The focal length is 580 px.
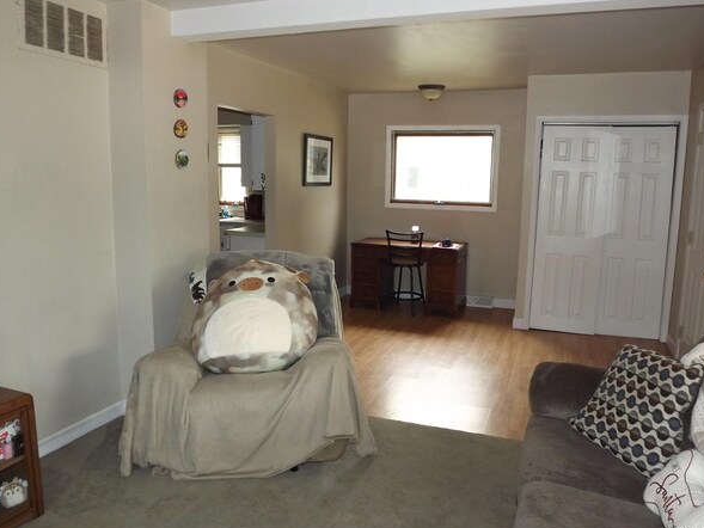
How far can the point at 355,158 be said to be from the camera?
21.4 feet

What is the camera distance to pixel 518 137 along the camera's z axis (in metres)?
5.90

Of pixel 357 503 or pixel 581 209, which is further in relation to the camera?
pixel 581 209

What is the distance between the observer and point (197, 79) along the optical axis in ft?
11.5

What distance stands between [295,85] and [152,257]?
2.57 meters

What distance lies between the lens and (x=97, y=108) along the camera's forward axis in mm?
3100

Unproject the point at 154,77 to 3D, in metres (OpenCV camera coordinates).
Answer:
(-1.08, -1.03, 3.16)

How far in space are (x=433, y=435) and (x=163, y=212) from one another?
6.44 feet

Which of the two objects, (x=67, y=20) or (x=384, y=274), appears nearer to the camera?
(x=67, y=20)

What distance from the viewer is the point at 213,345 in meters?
2.69

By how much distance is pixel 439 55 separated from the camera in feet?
13.8

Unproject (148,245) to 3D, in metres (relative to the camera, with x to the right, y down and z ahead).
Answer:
(-1.12, -0.10, 3.20)

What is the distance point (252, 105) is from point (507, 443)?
10.1ft

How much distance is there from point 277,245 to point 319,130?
1.37 meters

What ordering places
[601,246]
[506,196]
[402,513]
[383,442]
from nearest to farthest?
[402,513]
[383,442]
[601,246]
[506,196]

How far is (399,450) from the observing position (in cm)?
300

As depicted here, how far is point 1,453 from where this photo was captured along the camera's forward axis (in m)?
2.29

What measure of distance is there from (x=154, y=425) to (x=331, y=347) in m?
0.87

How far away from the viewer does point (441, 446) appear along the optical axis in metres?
3.06

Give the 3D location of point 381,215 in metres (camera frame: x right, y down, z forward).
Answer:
(0.34, -0.55, 6.53)

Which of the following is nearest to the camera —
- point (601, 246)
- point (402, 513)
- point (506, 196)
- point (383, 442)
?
point (402, 513)

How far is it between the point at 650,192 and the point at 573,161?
0.69m

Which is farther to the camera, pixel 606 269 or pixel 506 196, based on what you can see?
pixel 506 196
